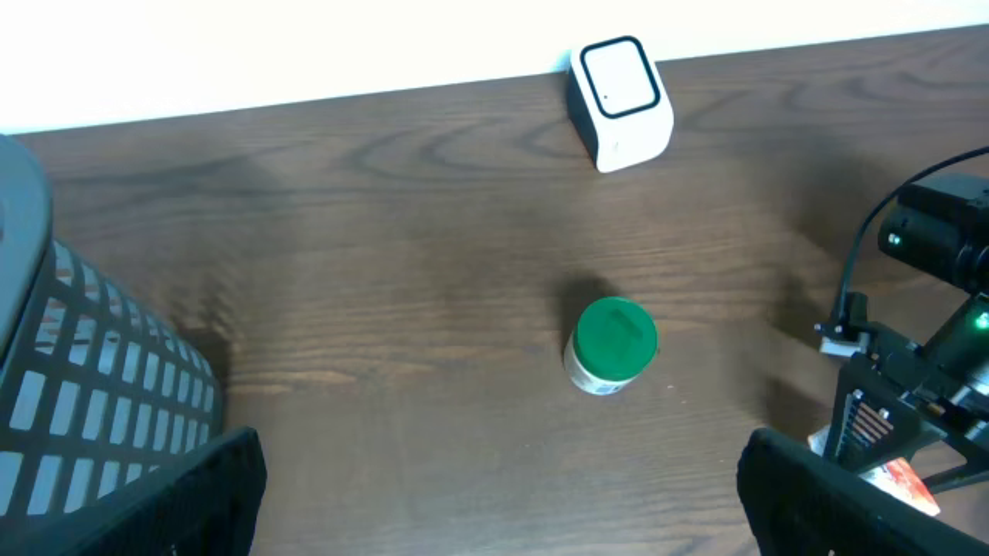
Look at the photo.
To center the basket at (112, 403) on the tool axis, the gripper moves 224 mm to the left and 120 mm down.
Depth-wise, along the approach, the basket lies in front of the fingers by 155 mm.
